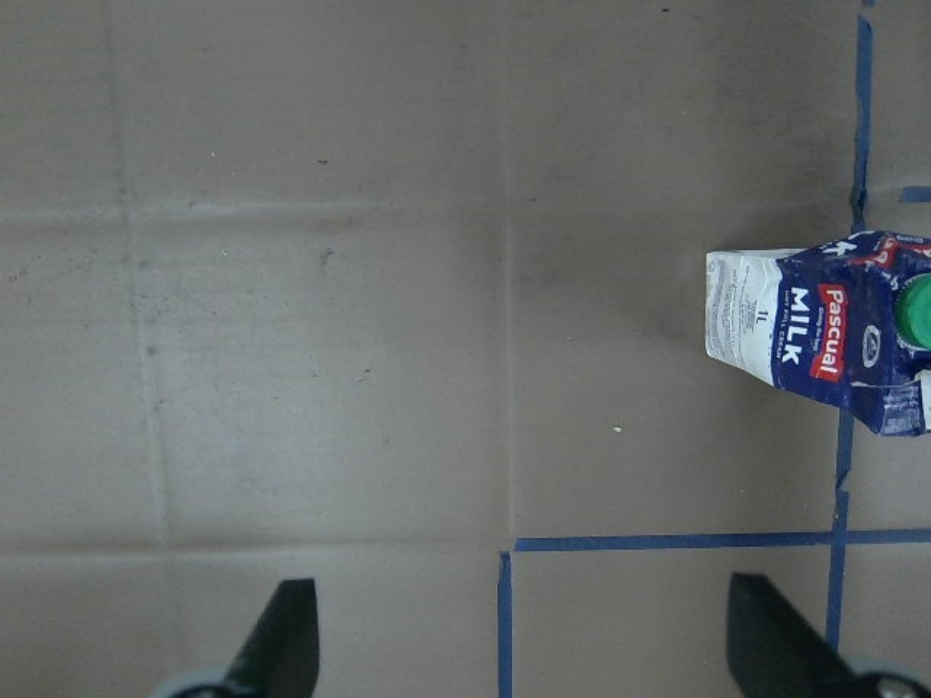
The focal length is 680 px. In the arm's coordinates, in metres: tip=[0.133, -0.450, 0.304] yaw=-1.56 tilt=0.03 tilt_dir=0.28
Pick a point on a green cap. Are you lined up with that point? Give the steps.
Green cap: pixel (909, 309)
Where the gripper would land: (493, 400)
Gap right in the image ~ 0.162 m
Gap up in the image ~ 0.061 m
Image right, in the arm's axes = (cos(yaw), sin(yaw)) = (cos(-1.56), sin(-1.56)) = (0.011, -1.000)
Image up, in the arm's axes = (-sin(yaw), cos(yaw)) = (1.000, 0.011)
Move = gap right * image right + gap up * image up = 0.162 * (0.011, -1.000) + 0.061 * (1.000, 0.011) = (0.063, -0.161) m
New position = tip + move = (0.133, -0.450) + (0.063, -0.161) = (0.196, -0.611) m
Length of the move = sqrt(0.063**2 + (-0.161)**2) = 0.173 m
Lined up (within 0.02 m)? 0.173 >= 0.02, so no
